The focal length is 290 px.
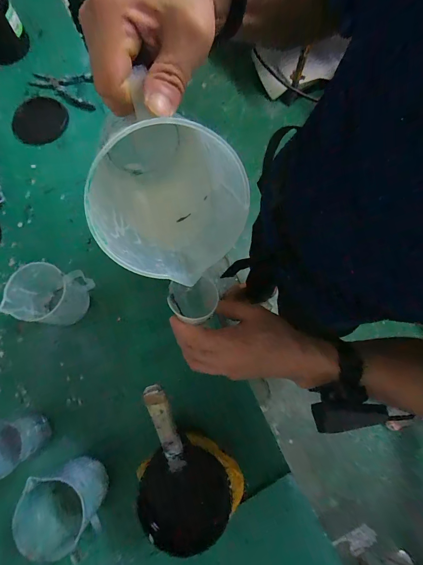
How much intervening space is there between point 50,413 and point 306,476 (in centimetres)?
113.9

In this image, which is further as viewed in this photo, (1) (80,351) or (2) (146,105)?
(1) (80,351)

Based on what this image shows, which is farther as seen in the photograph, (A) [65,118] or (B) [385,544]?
(B) [385,544]

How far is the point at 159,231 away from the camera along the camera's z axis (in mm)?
319

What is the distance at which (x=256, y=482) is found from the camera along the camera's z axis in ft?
1.563

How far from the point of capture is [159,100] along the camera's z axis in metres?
0.194

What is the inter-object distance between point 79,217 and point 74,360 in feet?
0.976

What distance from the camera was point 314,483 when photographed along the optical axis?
1.157m

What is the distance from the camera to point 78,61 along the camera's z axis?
0.814m

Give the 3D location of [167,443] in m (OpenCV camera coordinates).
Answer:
(-0.056, 0.205, 0.362)

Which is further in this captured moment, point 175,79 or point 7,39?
point 7,39

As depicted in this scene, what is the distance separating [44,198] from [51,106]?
236 millimetres

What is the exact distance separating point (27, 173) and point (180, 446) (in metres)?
0.650

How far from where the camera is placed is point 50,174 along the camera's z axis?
64.7cm

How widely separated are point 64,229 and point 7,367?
292 millimetres

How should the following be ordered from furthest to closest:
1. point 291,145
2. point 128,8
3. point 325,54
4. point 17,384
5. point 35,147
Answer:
point 35,147
point 17,384
point 291,145
point 325,54
point 128,8

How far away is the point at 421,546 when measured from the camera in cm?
81.0

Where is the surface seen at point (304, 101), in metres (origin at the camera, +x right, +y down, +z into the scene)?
(0.108, -0.210, 0.332)

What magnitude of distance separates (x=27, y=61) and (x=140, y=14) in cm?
85.0

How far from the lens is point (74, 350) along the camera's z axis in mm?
538

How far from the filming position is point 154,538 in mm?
382

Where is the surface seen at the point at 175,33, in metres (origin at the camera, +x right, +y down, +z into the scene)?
(-0.023, -0.156, 0.180)

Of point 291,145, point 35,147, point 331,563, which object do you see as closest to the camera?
point 291,145
